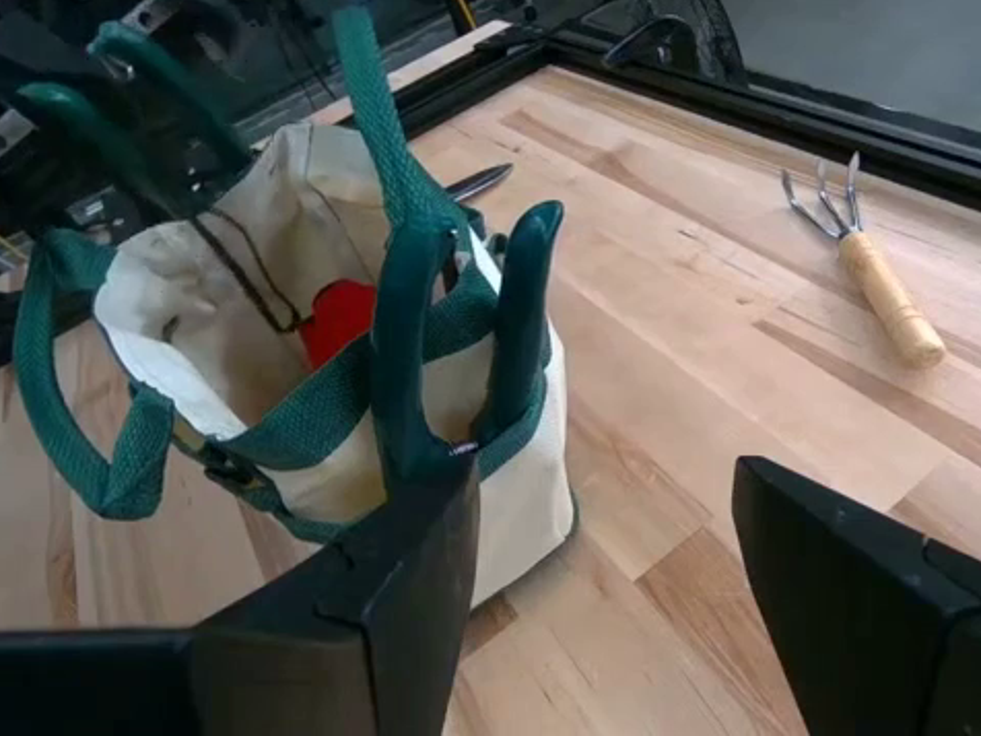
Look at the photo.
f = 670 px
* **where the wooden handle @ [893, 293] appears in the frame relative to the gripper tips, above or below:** above
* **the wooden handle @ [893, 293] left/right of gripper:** right
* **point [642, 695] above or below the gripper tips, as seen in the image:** below
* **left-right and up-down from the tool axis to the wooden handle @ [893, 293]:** right by 147 mm / down by 23 mm
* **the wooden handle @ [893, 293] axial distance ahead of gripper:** 205 mm
